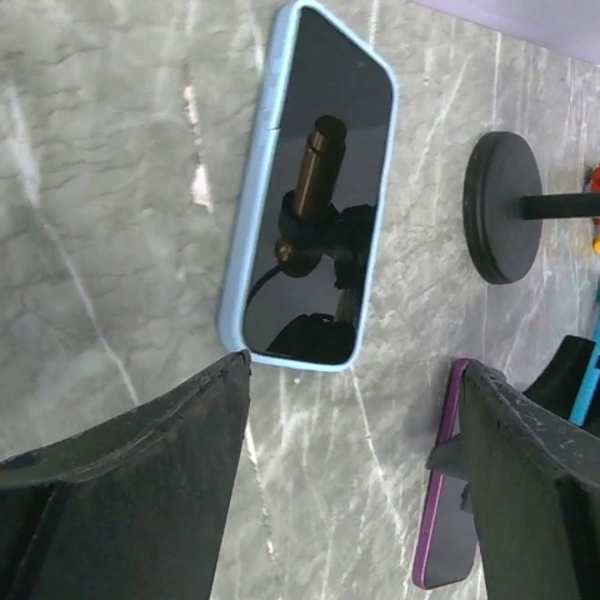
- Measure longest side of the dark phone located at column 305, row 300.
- 14.6 centimeters
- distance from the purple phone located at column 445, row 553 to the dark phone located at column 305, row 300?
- 21.6 centimeters
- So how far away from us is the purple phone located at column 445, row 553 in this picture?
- 34.9 centimeters
